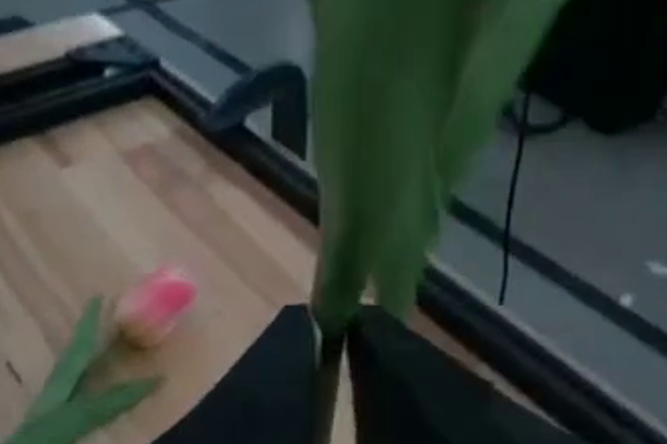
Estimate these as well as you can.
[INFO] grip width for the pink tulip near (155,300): 0.03 meters
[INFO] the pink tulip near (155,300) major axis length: 0.05 meters
